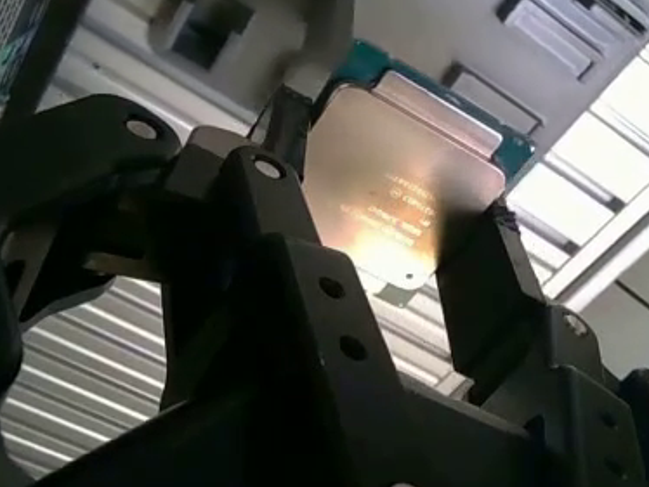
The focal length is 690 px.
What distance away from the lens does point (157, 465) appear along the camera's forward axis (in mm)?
67

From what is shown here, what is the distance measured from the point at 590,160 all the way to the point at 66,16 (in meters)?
0.30

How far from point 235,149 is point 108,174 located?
0.076 ft

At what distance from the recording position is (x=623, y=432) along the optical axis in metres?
0.09

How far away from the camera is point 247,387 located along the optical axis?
0.08m

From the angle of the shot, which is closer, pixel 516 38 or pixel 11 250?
pixel 11 250

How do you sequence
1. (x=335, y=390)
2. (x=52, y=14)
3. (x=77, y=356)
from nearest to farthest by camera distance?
1. (x=335, y=390)
2. (x=52, y=14)
3. (x=77, y=356)

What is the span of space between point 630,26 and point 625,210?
129 millimetres

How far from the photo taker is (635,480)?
0.267ft

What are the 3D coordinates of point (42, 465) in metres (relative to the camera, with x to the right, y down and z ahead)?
(-0.225, 0.177, 0.571)

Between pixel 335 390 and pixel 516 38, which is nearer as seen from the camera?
pixel 335 390

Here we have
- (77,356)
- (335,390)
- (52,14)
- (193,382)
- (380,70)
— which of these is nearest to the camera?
(335,390)

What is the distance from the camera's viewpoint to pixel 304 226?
98 millimetres

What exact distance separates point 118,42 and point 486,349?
30.1cm

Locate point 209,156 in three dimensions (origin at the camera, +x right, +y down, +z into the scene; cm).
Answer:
(-1.9, -1.5, 11.6)

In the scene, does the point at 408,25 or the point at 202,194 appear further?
the point at 408,25

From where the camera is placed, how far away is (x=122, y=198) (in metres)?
0.10

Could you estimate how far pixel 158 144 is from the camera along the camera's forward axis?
0.11m

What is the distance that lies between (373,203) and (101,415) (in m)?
0.45

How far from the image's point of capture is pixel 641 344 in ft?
1.60

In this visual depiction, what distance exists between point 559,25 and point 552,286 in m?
0.18

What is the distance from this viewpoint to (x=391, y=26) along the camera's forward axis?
1.136 feet

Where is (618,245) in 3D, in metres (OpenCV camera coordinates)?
(0.188, 0.001, 0.429)
